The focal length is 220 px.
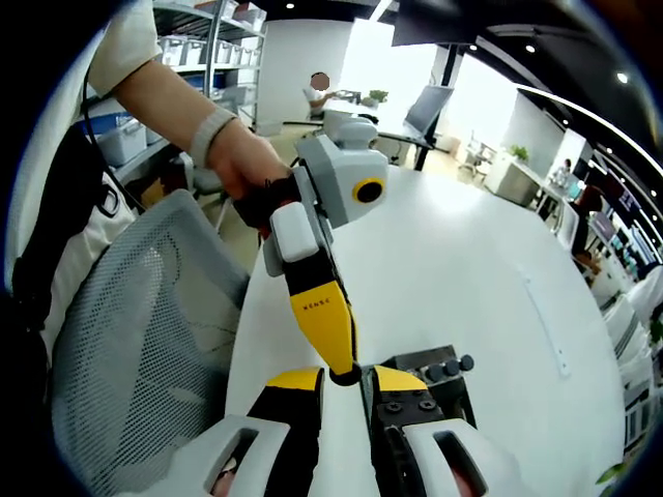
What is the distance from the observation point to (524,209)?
30.31 inches

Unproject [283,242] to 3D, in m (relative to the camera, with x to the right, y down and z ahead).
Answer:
(-0.032, -0.011, 0.117)

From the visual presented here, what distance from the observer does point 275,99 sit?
2.935m

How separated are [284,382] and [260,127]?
3.626 meters

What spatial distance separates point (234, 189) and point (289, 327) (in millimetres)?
169

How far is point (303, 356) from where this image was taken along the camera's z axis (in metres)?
0.233

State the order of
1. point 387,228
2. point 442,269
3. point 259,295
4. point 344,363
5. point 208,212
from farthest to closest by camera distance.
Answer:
point 208,212 > point 387,228 > point 442,269 > point 259,295 > point 344,363

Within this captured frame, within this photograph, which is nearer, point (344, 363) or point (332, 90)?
point (344, 363)

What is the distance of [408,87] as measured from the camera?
9.747 feet

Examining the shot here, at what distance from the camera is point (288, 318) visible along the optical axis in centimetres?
26.3

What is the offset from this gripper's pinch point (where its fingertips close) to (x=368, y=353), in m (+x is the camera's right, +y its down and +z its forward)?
(0.028, 0.047, 0.122)

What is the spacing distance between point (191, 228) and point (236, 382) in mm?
182

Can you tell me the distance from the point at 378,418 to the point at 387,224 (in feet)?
1.316

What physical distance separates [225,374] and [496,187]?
164.82 inches

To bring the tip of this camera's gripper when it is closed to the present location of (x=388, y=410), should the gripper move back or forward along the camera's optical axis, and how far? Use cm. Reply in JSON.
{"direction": "back", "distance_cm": 6.2}

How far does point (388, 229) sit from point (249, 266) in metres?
1.034

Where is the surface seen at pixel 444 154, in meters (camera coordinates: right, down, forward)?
(2.278, -2.394, 4.050)

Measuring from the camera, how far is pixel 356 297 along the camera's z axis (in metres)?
0.301

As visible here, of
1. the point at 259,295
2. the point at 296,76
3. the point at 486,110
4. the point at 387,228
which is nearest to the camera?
the point at 259,295

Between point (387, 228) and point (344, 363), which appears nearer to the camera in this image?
point (344, 363)

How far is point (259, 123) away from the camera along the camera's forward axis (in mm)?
2705

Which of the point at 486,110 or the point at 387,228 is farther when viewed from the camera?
the point at 486,110

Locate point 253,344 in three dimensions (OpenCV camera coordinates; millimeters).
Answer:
(-103, 95, 231)

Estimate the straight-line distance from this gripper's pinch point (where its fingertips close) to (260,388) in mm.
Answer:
138

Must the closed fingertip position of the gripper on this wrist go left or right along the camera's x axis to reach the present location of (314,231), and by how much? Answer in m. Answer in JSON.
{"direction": "left", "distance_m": 0.019}

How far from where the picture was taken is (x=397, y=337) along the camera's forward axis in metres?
0.269

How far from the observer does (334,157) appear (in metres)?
0.146
